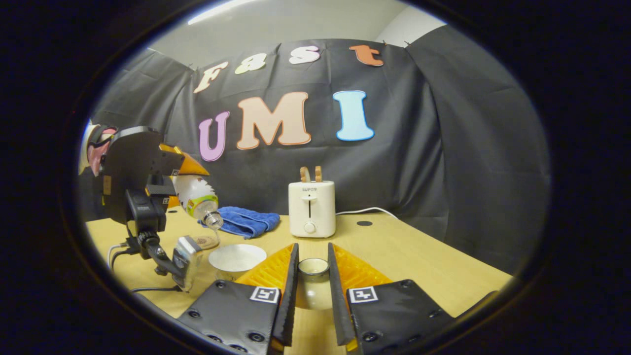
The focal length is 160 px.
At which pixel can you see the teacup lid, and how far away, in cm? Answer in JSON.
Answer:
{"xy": [313, 284], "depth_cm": 10.3}

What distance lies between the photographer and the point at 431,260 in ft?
0.761

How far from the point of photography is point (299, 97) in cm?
73.7

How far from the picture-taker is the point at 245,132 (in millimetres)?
771

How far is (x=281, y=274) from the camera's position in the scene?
0.089m

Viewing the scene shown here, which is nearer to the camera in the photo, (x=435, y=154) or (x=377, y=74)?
(x=435, y=154)

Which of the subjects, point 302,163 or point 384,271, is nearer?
point 384,271

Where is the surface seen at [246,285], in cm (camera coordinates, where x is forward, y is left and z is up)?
(6.3, 3.9, -6.6)

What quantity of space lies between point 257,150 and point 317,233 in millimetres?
591

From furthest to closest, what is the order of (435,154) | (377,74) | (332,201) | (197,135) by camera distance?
(197,135) → (377,74) → (435,154) → (332,201)

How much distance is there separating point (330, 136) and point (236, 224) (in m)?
0.602

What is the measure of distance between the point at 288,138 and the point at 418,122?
68.0cm

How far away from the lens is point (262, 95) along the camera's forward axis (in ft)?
2.461

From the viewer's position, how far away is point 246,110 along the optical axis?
76.1 centimetres

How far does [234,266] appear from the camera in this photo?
172mm

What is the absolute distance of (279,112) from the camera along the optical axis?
2.460 feet

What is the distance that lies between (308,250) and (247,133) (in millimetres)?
733

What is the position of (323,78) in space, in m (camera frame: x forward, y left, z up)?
(0.724, -0.039, 0.662)
